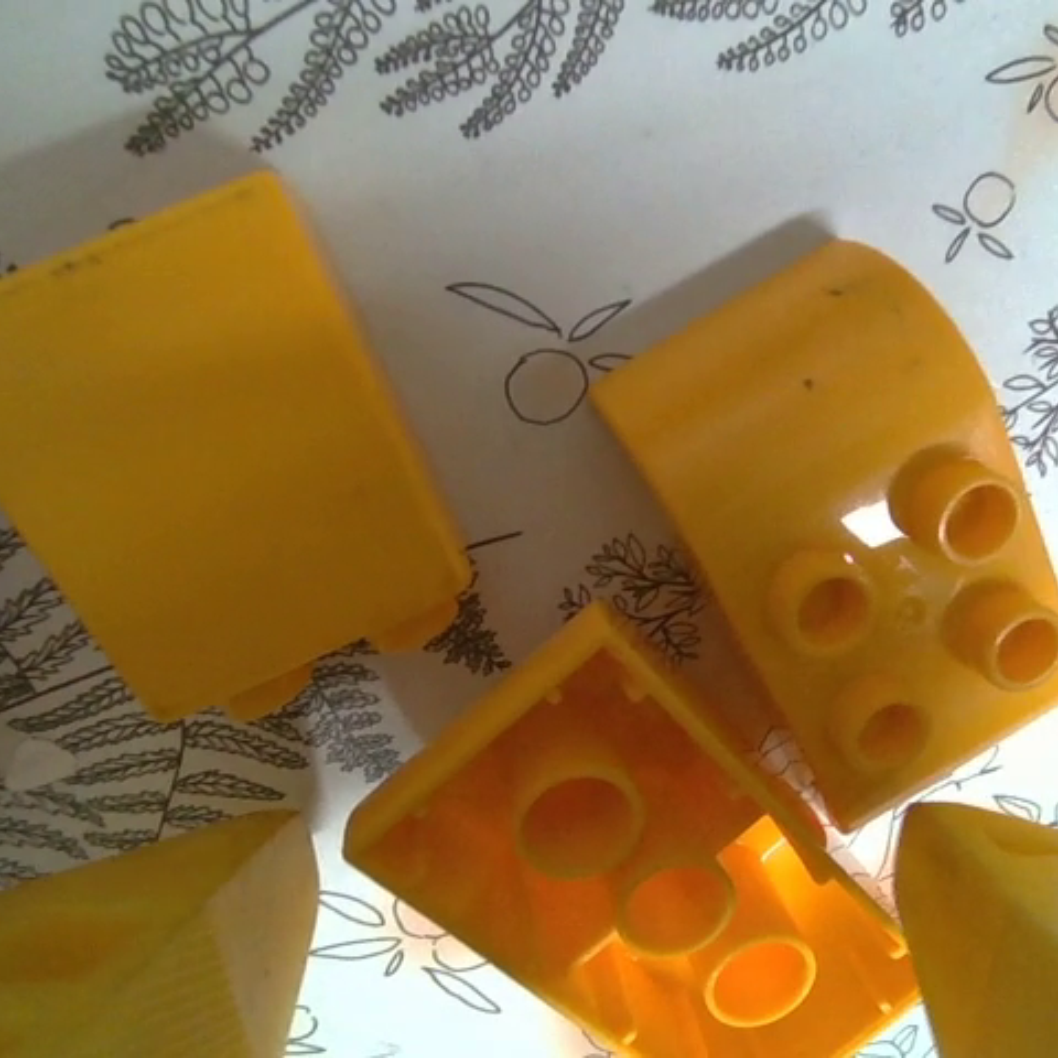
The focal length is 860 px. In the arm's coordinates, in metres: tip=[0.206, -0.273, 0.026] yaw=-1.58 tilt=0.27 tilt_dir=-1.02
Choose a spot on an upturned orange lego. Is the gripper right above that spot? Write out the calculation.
Upturned orange lego: pixel (627, 849)
Where the gripper would land: (605, 844)
Error right in the image ≈ 0.000 m
Error up in the image ≈ 0.006 m
Image right, in the arm's axes = (cos(yaw), sin(yaw)) = (cos(-1.58), sin(-1.58)) = (-0.009, -1.000)
Image up, in the arm's axes = (-sin(yaw), cos(yaw)) = (1.000, -0.009)
Move = error right × image right + error up × image up = 0.000 × (-0.009, -1.000) + 0.006 × (1.000, -0.009) = (0.006, 0.000) m
Target = tip + move = (0.206, -0.273) + (0.006, 0.000) = (0.212, -0.273) m
Length of the move = √(0.006² + 0.000²) = 0.006 m
Lined up (within 0.02 m)? 0.006 < 0.02, so yes
